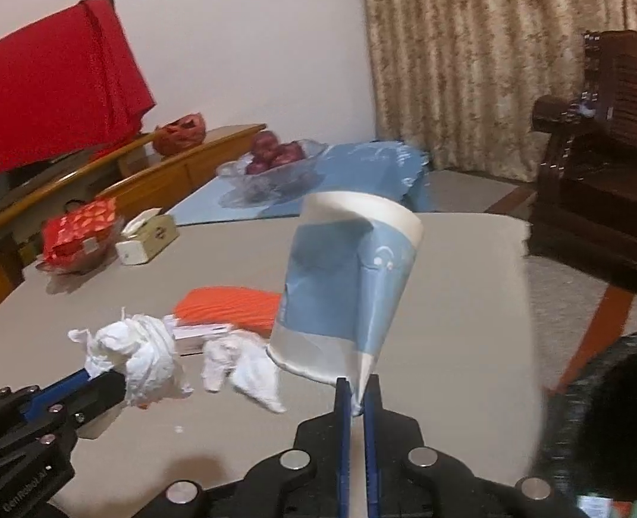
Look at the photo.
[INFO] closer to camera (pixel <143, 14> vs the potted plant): Potted plant not visible.
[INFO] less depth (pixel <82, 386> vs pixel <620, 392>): Pixel <82, 386>.
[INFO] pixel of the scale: Not visible.
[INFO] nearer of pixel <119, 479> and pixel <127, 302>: Pixel <119, 479>.
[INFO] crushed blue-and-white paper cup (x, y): <350, 292>
